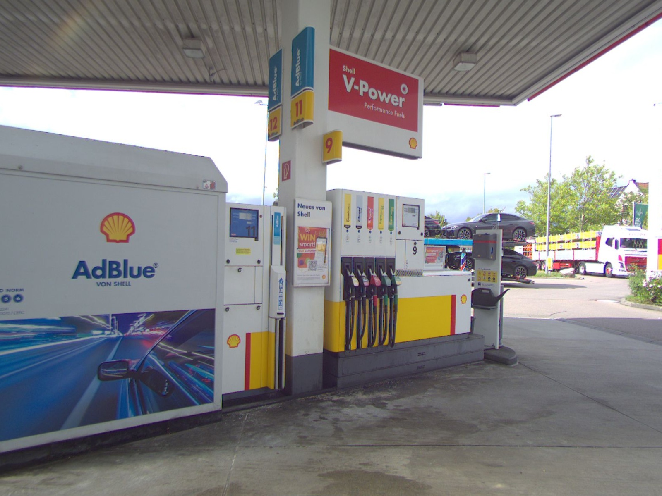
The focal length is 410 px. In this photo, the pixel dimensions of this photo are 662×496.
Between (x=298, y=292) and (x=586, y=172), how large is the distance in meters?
65.6

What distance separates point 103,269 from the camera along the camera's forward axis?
301cm

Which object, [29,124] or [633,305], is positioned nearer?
[29,124]

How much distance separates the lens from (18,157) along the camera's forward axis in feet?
8.90

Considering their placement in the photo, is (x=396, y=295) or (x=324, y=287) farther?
(x=396, y=295)

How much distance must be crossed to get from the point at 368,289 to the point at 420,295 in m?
0.88

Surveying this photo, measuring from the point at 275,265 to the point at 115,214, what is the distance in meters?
1.52

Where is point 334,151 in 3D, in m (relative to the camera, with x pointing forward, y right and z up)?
(4.21, 0.02, 0.96)

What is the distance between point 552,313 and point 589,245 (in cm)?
2811

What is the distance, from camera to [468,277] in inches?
230

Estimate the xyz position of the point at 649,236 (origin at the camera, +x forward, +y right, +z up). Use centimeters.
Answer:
(1543, 1162, 39)

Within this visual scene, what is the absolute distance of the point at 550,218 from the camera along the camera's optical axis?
7180 centimetres

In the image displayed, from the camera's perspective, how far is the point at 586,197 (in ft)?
196

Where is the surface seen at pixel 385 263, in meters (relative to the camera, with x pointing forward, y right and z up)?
(4.86, 0.64, -0.18)

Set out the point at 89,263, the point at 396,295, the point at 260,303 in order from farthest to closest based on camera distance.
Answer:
1. the point at 396,295
2. the point at 260,303
3. the point at 89,263

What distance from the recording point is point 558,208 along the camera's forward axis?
72.0 metres

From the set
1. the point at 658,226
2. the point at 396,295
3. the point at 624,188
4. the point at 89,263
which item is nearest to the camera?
the point at 89,263

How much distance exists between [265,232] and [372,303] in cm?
151

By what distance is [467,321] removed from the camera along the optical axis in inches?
229

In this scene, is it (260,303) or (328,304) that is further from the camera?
(328,304)

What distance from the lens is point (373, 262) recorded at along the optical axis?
4718 millimetres

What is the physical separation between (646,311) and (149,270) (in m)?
13.8

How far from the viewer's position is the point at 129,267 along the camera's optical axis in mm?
3138
